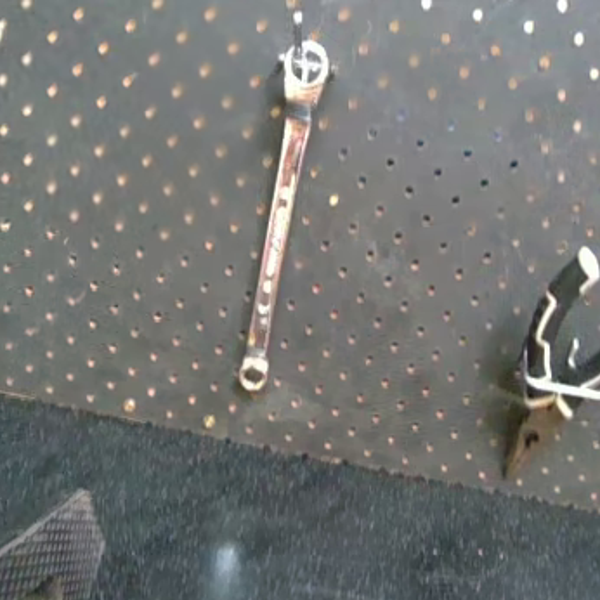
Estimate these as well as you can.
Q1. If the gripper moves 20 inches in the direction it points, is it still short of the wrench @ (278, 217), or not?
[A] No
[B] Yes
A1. A

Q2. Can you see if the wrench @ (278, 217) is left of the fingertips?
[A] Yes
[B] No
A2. A

